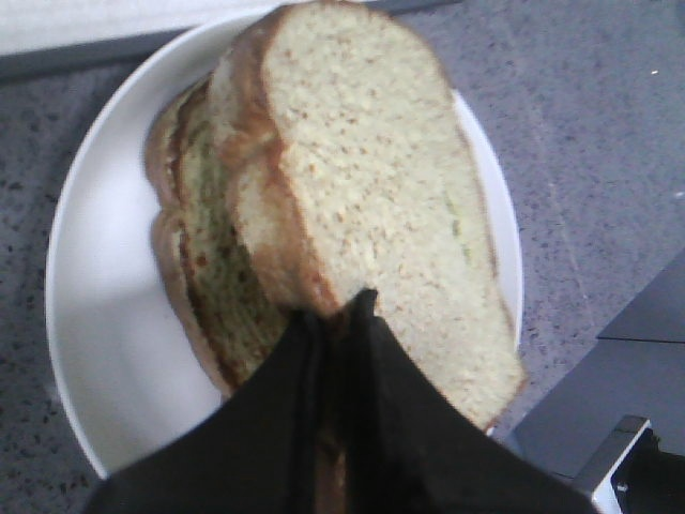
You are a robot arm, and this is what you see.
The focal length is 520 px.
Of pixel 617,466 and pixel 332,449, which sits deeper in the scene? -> pixel 617,466
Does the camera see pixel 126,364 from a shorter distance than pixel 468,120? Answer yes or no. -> yes
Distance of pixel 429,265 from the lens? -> 154 millimetres
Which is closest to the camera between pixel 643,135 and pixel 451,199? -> pixel 451,199
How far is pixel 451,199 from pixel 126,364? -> 109 millimetres
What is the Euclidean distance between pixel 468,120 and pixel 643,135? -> 202 millimetres
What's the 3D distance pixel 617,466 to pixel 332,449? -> 468 millimetres
